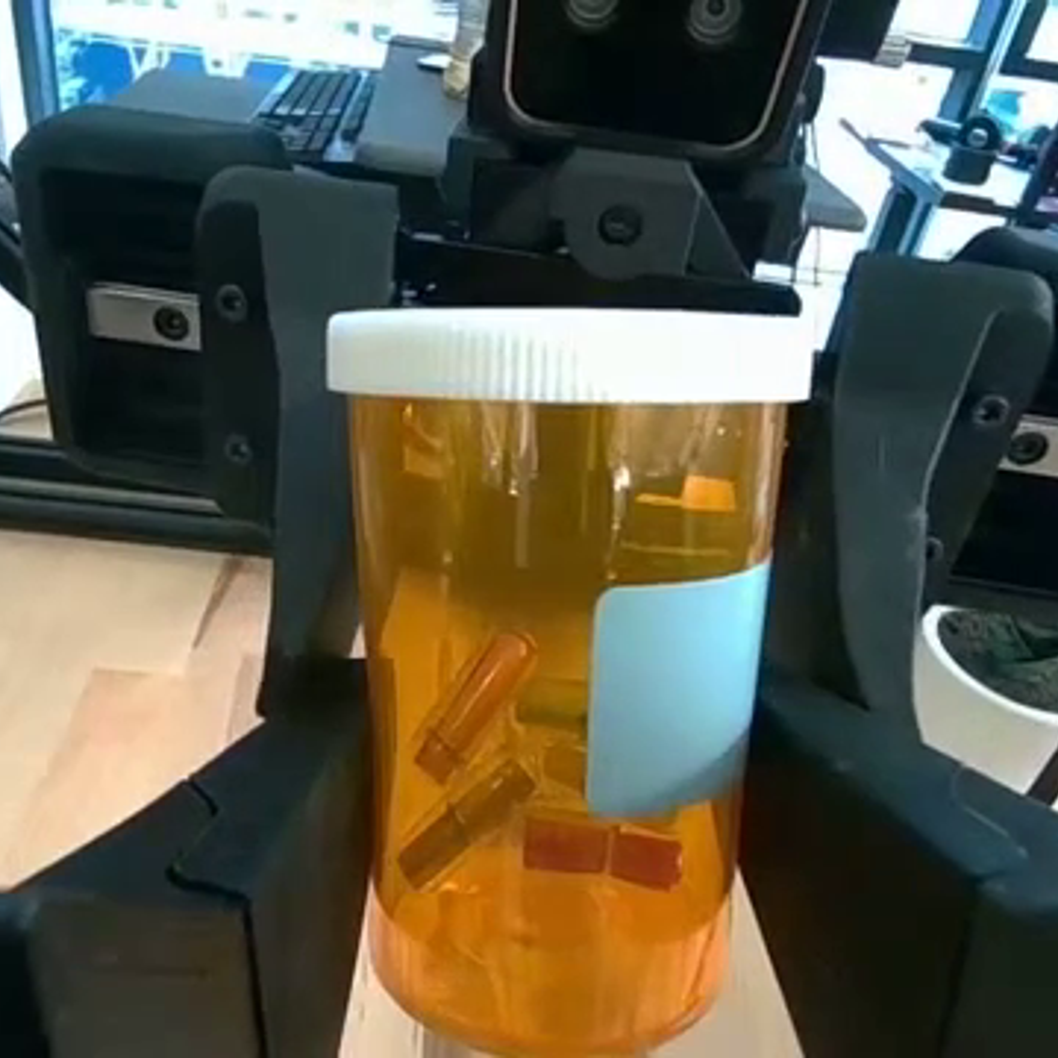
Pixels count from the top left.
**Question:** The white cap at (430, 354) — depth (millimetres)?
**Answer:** 80 mm

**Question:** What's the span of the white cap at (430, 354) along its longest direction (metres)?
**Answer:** 0.043 m

